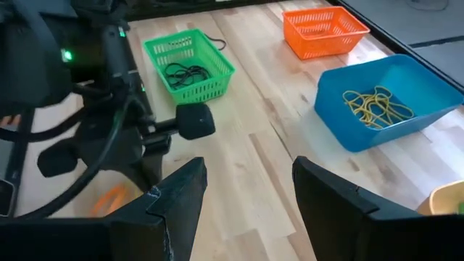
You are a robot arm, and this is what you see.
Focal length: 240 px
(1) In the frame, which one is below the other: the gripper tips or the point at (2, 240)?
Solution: In the frame, the point at (2, 240) is below the gripper tips.
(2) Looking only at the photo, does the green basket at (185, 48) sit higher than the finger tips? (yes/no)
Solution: Yes.
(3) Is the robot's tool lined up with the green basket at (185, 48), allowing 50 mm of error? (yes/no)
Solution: no
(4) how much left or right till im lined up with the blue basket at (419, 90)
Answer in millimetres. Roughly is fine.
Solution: Maybe 310 mm to the right.
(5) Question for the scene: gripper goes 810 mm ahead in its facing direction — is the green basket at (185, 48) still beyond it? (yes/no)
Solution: no
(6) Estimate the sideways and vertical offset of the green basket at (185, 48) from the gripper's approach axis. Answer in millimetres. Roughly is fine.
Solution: In the gripper's frame, pointing the fingers straight at the green basket at (185, 48) calls for a shift of 100 mm to the left and 40 mm up.
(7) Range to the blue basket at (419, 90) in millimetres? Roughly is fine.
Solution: The blue basket at (419, 90) sits about 399 mm away.
